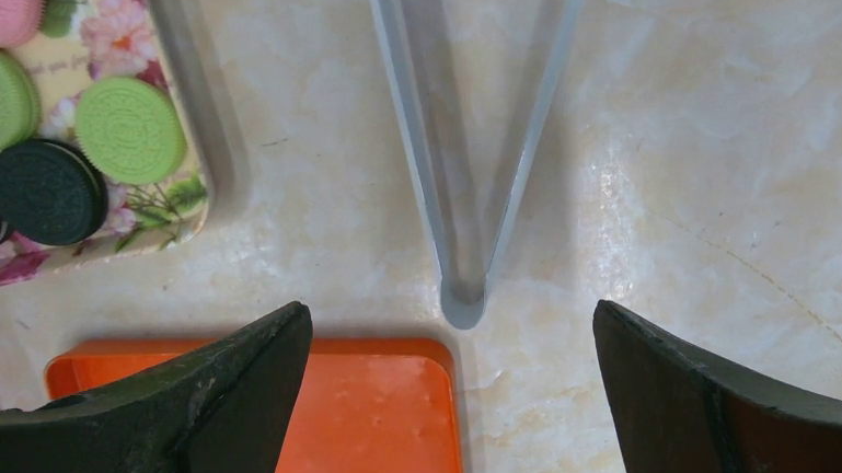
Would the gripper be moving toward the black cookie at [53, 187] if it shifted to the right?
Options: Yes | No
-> No
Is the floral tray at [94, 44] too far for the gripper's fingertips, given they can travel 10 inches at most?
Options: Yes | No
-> No
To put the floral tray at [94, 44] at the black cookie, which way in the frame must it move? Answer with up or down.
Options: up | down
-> down
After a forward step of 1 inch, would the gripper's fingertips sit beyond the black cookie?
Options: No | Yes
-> No
